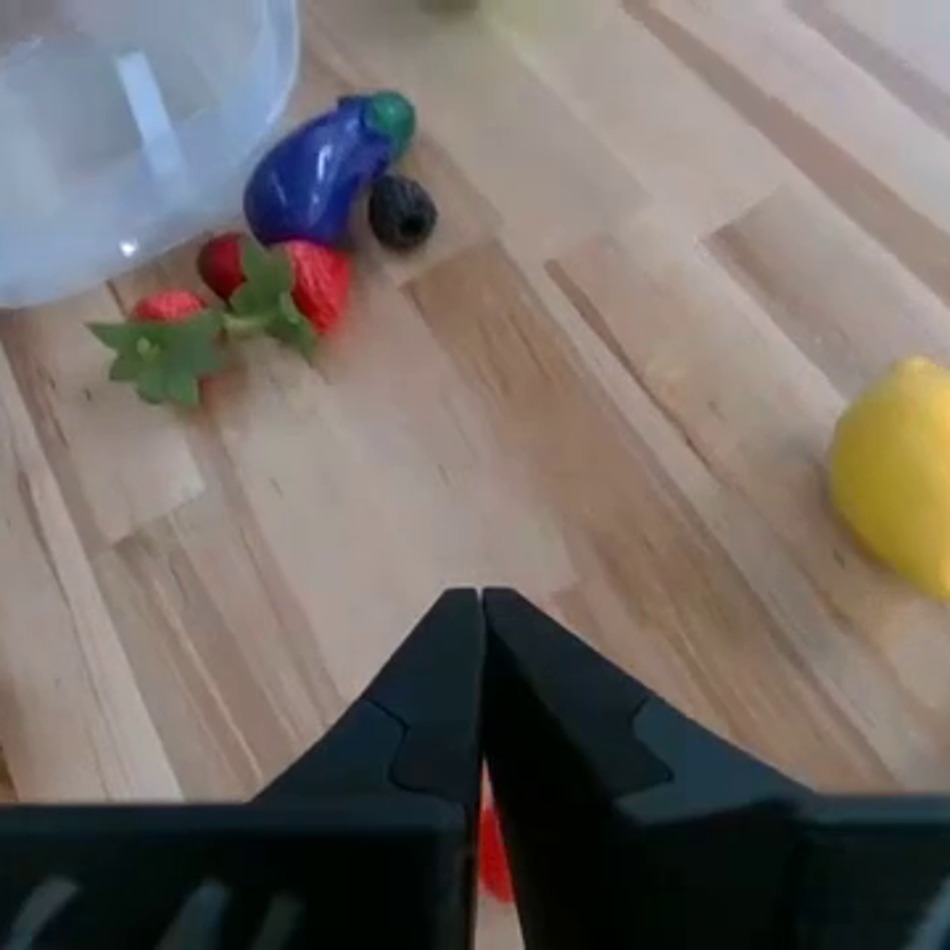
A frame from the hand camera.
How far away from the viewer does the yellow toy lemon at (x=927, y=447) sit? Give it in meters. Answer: 0.206m
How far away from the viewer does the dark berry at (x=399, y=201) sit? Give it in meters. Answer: 0.288m
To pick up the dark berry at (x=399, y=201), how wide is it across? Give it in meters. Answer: 0.025m
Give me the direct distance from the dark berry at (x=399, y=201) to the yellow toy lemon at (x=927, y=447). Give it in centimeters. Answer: 17.4cm
